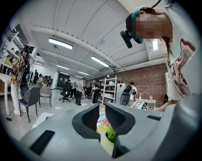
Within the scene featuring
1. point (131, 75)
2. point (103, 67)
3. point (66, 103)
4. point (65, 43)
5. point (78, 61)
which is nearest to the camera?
point (65, 43)

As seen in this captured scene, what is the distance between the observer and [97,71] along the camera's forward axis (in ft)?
15.109

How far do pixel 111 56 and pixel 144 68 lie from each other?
2107 millimetres

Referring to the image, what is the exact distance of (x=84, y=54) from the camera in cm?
268.0

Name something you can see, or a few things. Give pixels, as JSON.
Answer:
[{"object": "flower pot", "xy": [107, 143]}]

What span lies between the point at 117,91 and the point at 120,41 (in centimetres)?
255.8

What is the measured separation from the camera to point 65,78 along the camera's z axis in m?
5.083

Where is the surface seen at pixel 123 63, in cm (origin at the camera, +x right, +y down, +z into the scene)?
(145.8, -114.0, 300.6)

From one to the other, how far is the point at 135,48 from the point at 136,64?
3.332ft

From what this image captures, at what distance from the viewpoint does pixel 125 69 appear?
3.017 meters

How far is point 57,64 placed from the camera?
3.913 metres

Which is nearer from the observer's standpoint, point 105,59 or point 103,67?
point 105,59

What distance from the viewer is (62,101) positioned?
2.200 m

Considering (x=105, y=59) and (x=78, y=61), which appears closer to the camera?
(x=105, y=59)

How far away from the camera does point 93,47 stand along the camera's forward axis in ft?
6.619

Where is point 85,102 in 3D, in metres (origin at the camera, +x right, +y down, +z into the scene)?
(-1.121, 1.638, 3.089)

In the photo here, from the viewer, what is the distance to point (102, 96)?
381.8 cm

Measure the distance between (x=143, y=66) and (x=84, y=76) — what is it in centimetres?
607.3
